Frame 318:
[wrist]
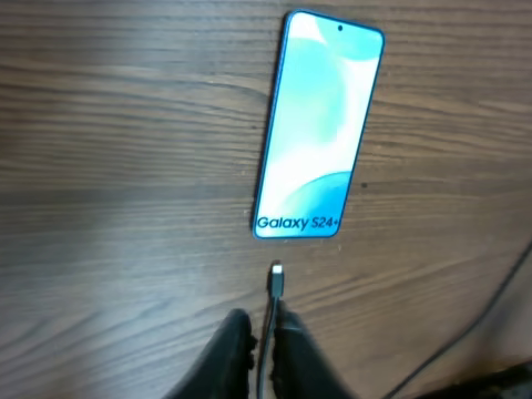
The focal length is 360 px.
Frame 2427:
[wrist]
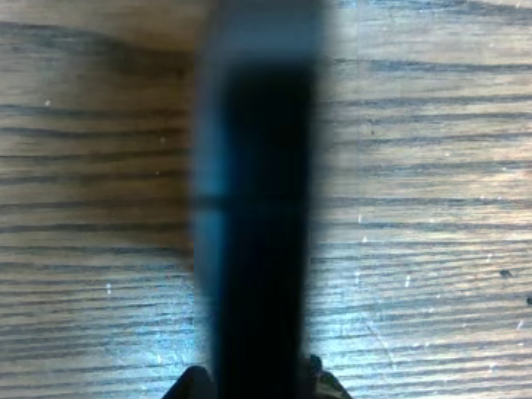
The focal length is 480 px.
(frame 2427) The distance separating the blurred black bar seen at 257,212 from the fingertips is 4 centimetres.
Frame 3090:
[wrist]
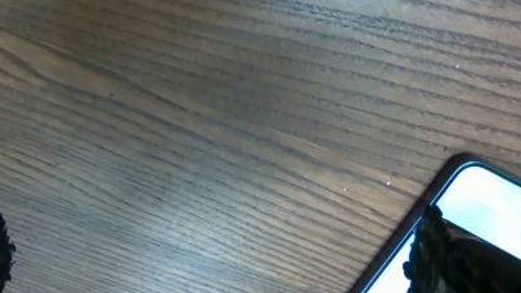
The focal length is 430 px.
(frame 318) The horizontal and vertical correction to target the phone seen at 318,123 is 4 centimetres to the right and 1 centimetre up.
